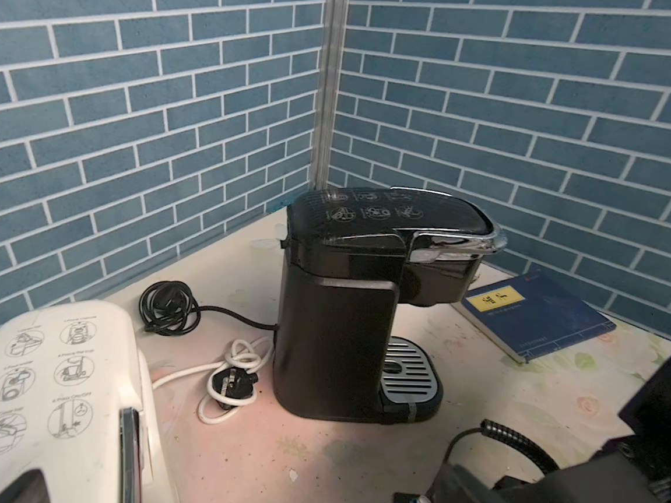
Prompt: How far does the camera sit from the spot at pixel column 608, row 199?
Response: 0.730 m

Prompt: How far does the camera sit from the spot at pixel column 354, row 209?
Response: 0.391 m

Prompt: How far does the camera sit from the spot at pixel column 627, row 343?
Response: 0.688 m

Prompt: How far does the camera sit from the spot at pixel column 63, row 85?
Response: 0.440 m

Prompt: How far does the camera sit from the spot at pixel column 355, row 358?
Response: 0.437 m

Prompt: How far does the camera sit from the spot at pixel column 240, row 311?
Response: 0.599 m

